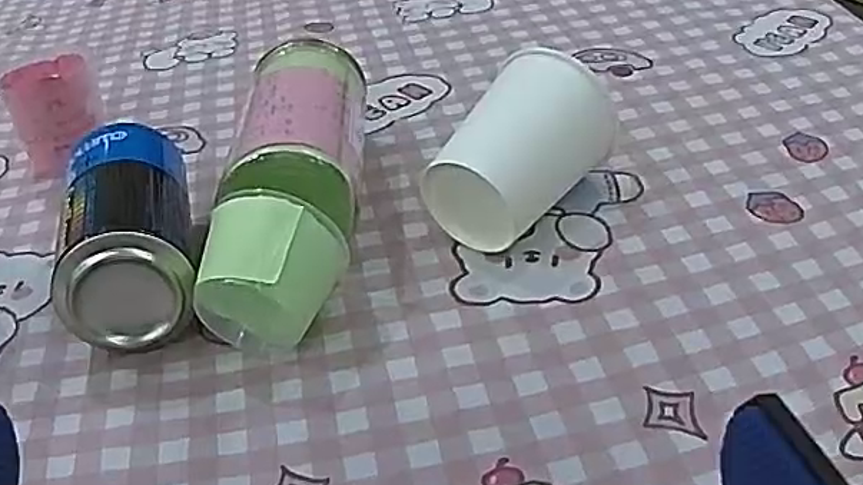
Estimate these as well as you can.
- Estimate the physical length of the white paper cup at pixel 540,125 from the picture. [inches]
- 4.2 inches
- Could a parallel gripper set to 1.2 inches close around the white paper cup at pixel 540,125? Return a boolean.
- false
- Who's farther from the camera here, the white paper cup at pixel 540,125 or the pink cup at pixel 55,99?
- the pink cup
